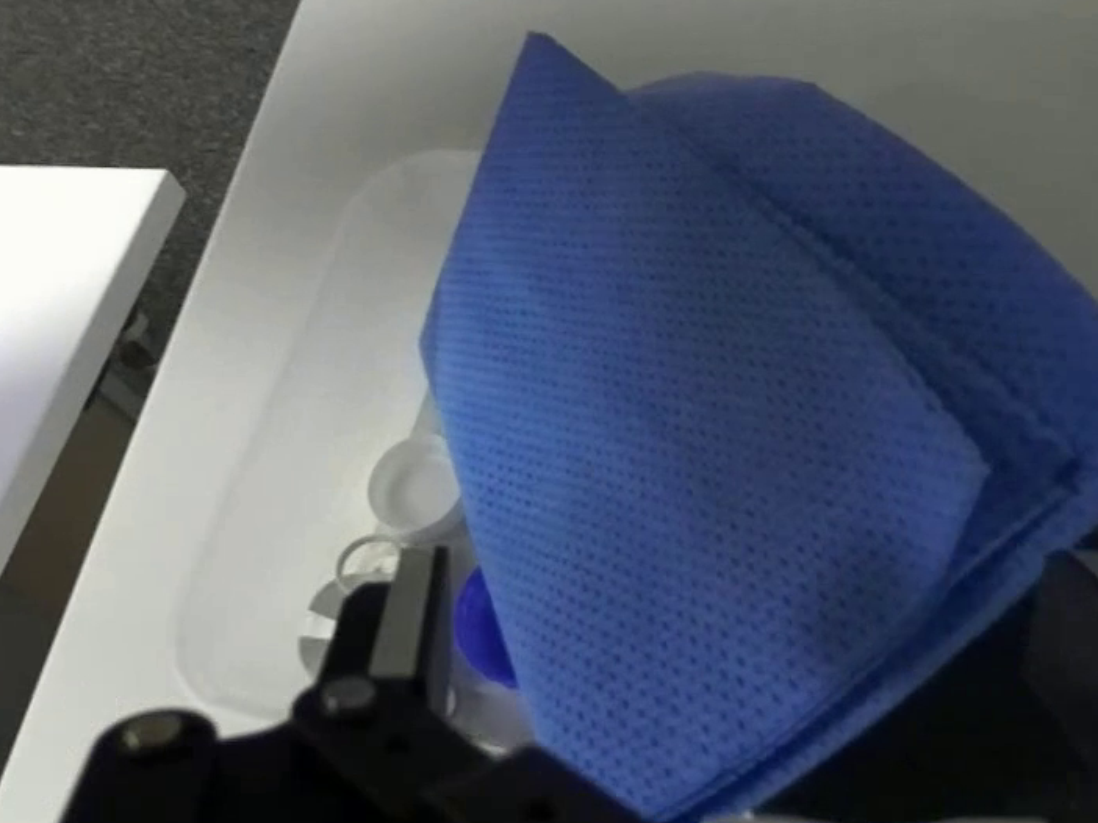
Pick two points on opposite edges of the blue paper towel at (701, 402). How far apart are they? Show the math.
Physical size ~ 13.1 cm
Endpoints: (499, 615), (931, 163)
Size in the image = sqrt((931 - 499)**2 + (615 - 163)**2) = 625 px
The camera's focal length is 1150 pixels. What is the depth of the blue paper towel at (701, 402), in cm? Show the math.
Distance from the camera = focal length * physical size / size in the image = 1150 * 13.1 / 625 = 24.1 cm
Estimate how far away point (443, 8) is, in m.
0.445
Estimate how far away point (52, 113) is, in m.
2.052
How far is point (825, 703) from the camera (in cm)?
18.9
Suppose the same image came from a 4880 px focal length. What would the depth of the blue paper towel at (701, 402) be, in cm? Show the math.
Distance from the camera = focal length * physical size / size in the image = 4880 * 13.1 / 625 = 102.3 cm
